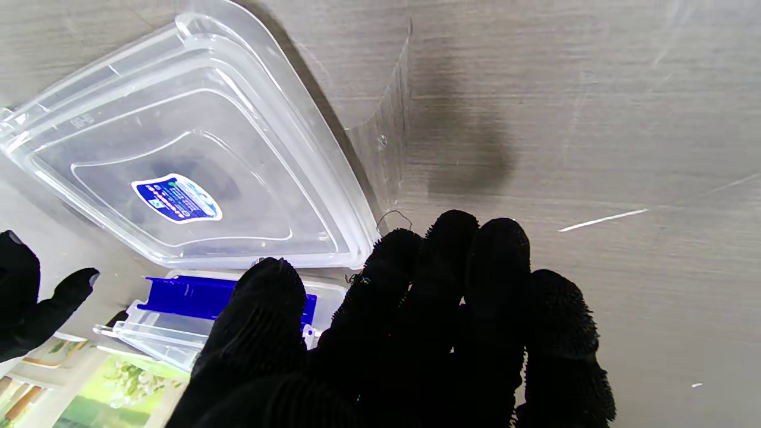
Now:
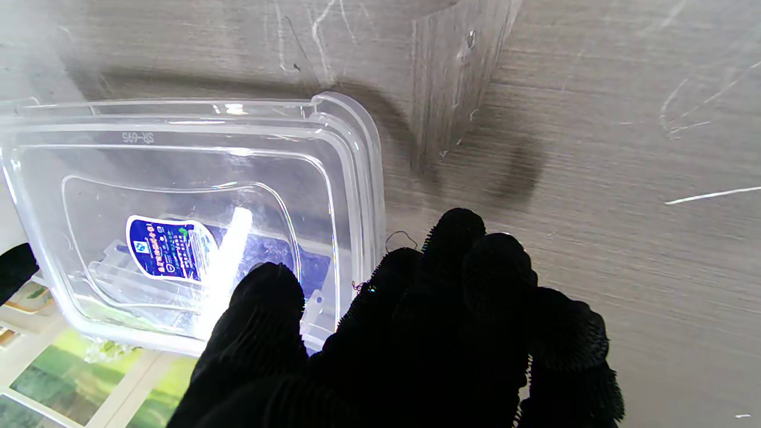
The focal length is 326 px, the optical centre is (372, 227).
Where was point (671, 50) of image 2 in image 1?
[521, 138]
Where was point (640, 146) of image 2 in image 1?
[526, 196]
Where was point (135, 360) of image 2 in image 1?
[158, 400]
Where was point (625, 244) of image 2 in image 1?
[544, 261]
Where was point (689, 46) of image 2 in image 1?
[532, 135]
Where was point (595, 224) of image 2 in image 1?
hidden
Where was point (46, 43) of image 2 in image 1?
[64, 154]
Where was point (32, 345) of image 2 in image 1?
[60, 397]
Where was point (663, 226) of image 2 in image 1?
[566, 247]
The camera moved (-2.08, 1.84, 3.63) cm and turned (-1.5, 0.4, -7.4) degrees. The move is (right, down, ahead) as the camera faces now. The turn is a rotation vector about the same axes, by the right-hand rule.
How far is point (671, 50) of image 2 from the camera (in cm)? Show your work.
Match in image 1: (521, 138)
Lens distortion: small
Corrected for the turn = (521, 138) rotated by (1.5, -0.4, 7.4) degrees = (530, 149)
Disparity in x = 530 − 671 = -141 px
Pixels from centre = 530 − 372 = 158 px
Depth = (focal length × move right − pixels from centre × move ahead) / disparity = (326 × (-2.08) − 158 × 3.63) / (-141) = (-678.08 − 573.54) / (-141) = -1251.62 / (-141) = 8.9 cm
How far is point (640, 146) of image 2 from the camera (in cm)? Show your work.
Match in image 1: (526, 196)
Lens distortion: small
Corrected for the turn = (526, 196) rotated by (1.5, -0.4, 7.4) degrees = (527, 207)
Disparity in x = 527 − 640 = -113 px
Pixels from centre = 527 − 372 = 155 px
Depth = (focal length × move right − pixels from centre × move ahead) / disparity = (326 × (-2.08) − 155 × 3.63) / (-113) = (-678.08 − 562.65) / (-113) = -1240.73 / (-113) = 11.0 cm
